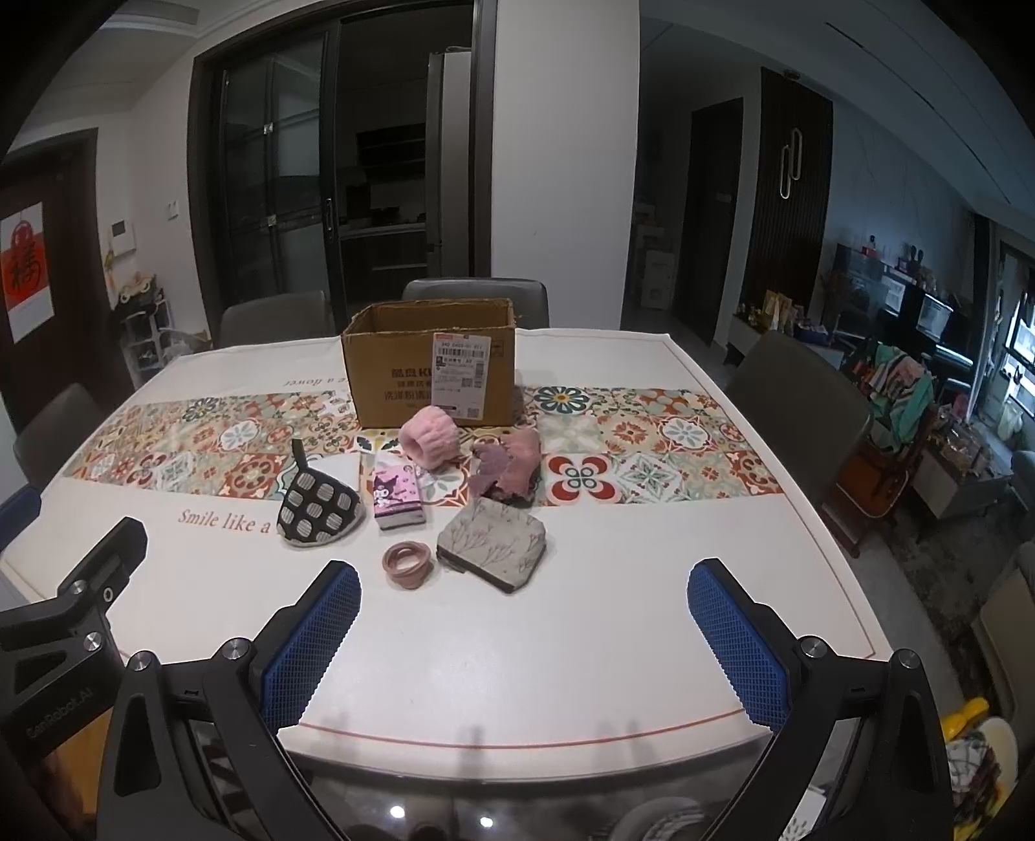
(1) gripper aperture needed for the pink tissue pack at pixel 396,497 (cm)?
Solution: 5.2 centimetres
